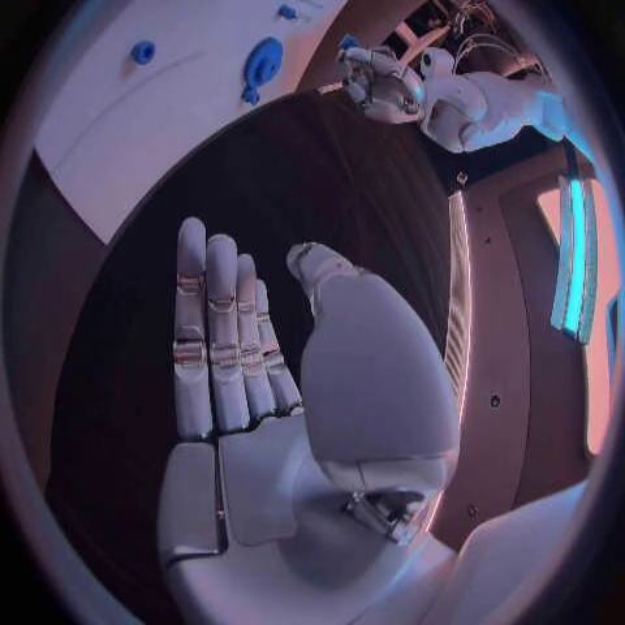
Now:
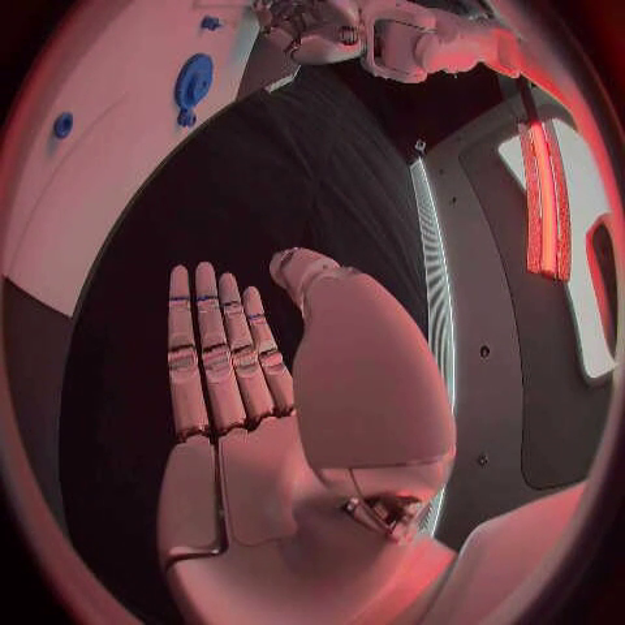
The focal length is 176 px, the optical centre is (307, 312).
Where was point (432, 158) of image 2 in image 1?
[472, 193]
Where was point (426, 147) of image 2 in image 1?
[467, 181]
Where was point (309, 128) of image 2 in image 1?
[355, 136]
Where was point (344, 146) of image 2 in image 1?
[387, 162]
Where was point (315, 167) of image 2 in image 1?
[357, 175]
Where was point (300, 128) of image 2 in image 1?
[346, 134]
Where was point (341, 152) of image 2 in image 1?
[384, 167]
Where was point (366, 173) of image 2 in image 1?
[405, 194]
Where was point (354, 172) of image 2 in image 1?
[394, 190]
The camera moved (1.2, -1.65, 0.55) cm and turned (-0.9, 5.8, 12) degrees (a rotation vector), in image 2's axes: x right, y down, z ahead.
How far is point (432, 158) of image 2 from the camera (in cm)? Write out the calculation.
In image 1: (472, 193)
Lens distortion: too large to triangulate
Depth by eye ≈ 177.1 cm
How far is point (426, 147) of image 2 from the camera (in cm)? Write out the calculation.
In image 1: (467, 181)
Lens distortion: too large to triangulate
Depth by eye ≈ 184.4 cm
